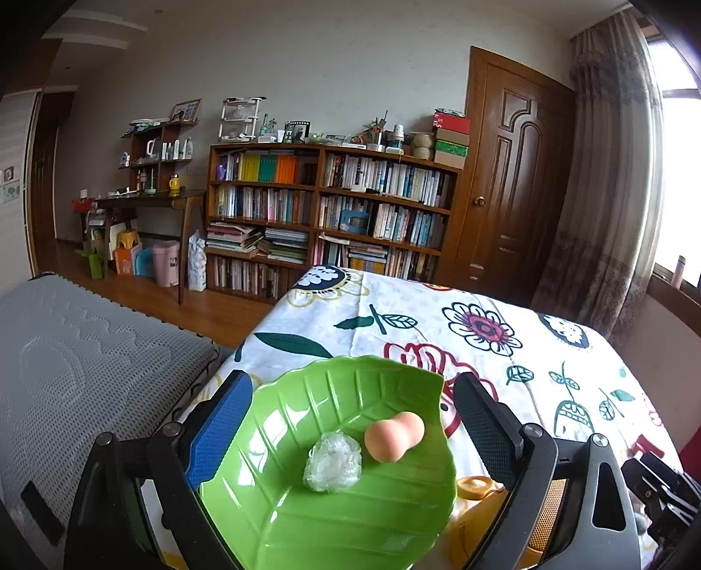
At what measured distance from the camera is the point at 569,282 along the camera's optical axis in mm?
1266

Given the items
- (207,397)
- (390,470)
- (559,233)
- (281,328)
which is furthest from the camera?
(559,233)

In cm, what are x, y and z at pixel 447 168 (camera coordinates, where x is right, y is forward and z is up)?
(54.5, 134.2, 73.2)

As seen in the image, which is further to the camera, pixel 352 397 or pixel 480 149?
pixel 480 149

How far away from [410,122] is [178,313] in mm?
1933

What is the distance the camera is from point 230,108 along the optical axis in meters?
1.35

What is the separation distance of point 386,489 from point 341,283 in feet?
1.27

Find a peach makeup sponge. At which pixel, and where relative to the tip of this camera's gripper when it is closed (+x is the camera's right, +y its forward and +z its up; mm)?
[394,436], offset (35, 61, -76)

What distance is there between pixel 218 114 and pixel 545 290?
265.7 centimetres

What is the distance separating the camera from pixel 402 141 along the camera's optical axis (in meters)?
1.40

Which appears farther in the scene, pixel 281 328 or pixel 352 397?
pixel 281 328

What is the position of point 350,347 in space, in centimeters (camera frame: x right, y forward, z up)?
(-0.1, 34.1, -6.4)

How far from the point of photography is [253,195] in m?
1.63

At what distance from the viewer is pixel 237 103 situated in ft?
4.33

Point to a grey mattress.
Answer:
(66, 373)

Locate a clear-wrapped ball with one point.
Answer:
(333, 465)

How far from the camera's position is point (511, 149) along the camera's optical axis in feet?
4.52

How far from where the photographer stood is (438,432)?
21.0cm

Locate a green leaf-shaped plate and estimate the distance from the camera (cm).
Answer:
[272, 518], 14.0 cm

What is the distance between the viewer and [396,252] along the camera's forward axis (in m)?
1.62

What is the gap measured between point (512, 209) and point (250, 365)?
1.89 metres
